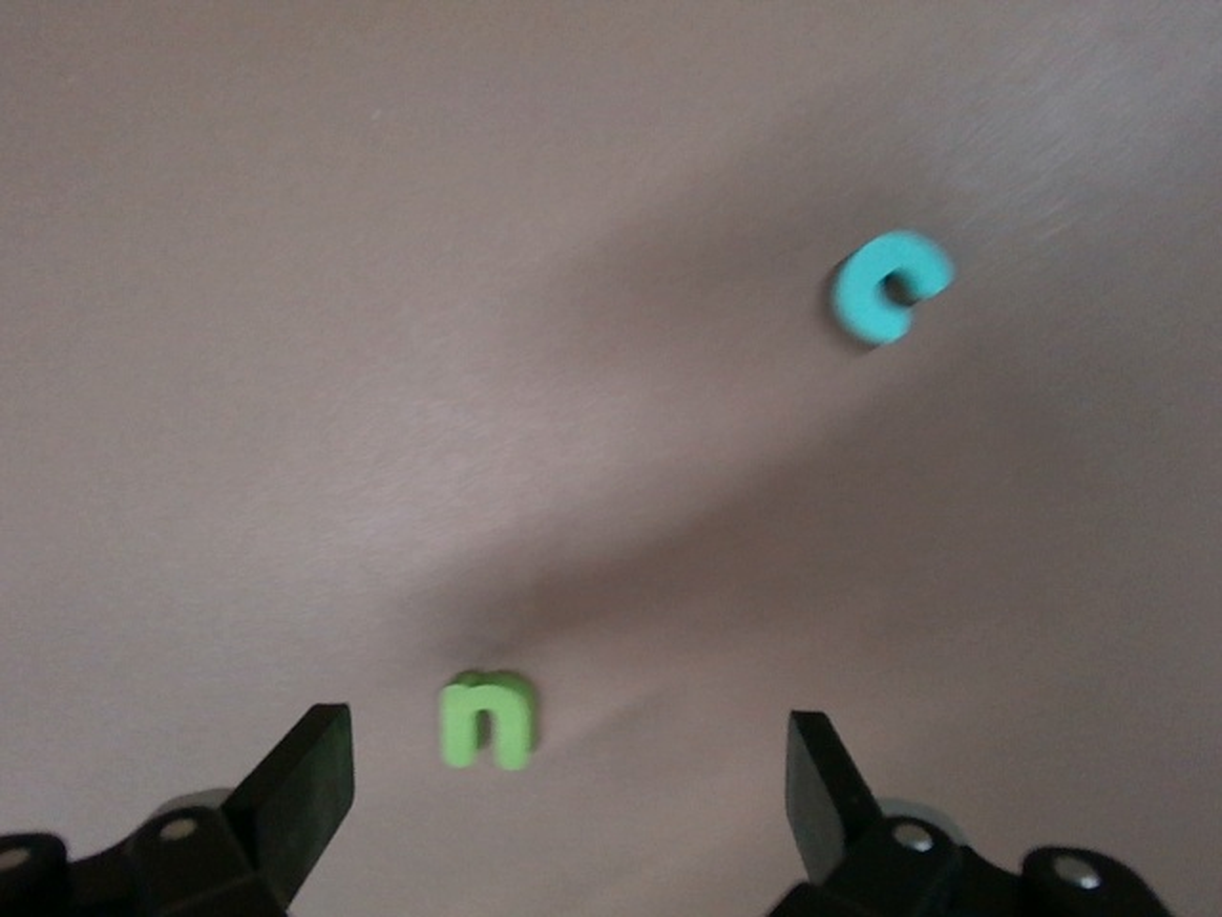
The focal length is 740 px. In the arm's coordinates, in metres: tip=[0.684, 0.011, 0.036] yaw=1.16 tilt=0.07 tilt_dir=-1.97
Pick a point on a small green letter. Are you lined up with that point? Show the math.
Small green letter: pixel (485, 705)
Where the gripper would land: (589, 681)
Offset right in the image: about -0.027 m
Offset up in the image: about -0.004 m
Image right, in the arm's axes = (cos(yaw), sin(yaw)) = (cos(1.16), sin(1.16)) = (0.399, 0.917)
Image up, in the arm's axes = (-sin(yaw), cos(yaw)) = (-0.917, 0.399)
Move = offset right * image right + offset up * image up = -0.027 * (0.399, 0.917) + (-0.004) * (-0.917, 0.399) = (-0.007, -0.026) m
New position = tip + move = (0.684, 0.011) + (-0.007, -0.026) = (0.677, -0.015) m
Distance to move = sqrt((-0.007)^2 + (-0.026)^2) = 0.027 m
Lined up (within 0.02 m)? 0.027 >= 0.02, so no
